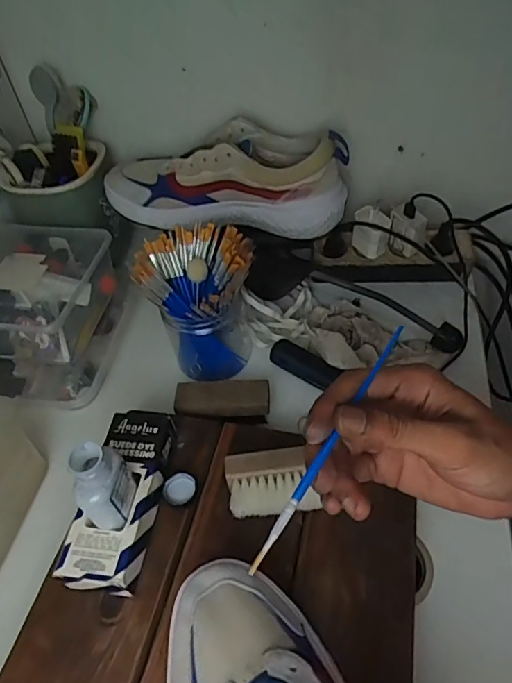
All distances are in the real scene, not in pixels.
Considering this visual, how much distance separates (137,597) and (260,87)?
624 mm

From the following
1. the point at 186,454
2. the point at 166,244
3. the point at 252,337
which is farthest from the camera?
the point at 252,337

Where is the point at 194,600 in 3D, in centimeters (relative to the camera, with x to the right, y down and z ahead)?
(-4.1, 17.1, 32.7)

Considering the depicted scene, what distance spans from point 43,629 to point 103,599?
4.5cm

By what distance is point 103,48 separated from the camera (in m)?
0.714

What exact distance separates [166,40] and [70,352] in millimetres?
426

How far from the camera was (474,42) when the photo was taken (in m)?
0.356

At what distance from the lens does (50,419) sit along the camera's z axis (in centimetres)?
52.3

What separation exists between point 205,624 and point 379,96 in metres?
0.514

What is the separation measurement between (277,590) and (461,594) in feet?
0.799

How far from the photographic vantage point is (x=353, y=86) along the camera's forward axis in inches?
21.41

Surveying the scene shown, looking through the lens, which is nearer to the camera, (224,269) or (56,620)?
(56,620)

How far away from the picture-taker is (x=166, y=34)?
0.638 metres

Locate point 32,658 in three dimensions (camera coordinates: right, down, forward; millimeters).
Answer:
(-160, 228, 356)

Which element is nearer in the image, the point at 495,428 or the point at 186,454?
the point at 495,428

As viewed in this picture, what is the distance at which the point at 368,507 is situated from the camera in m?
0.267

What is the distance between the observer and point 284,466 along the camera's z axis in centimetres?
41.0

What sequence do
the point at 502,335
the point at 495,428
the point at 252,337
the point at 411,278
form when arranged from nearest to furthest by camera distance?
1. the point at 495,428
2. the point at 252,337
3. the point at 411,278
4. the point at 502,335

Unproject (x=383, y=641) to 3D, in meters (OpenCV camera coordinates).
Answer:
(0.089, 0.209, 0.347)

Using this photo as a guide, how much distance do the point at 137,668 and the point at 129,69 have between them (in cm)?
74.1

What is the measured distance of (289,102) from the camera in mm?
674

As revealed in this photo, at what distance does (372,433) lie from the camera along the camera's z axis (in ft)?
0.861

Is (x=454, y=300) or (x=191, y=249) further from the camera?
(x=454, y=300)
